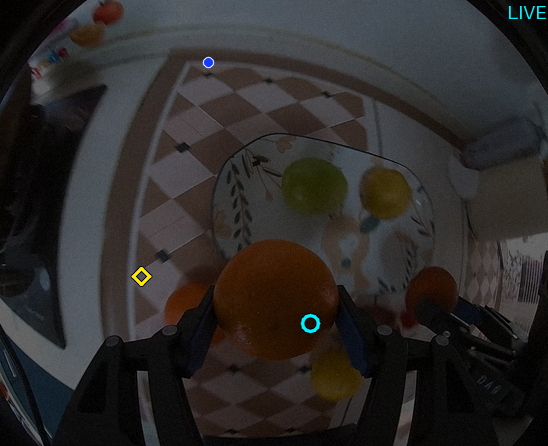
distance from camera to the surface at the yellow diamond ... 18.6 centimeters.
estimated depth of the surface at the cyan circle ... 8.4 centimeters.
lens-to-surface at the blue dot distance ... 21.5 centimeters.
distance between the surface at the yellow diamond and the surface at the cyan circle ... 18.8 centimeters.
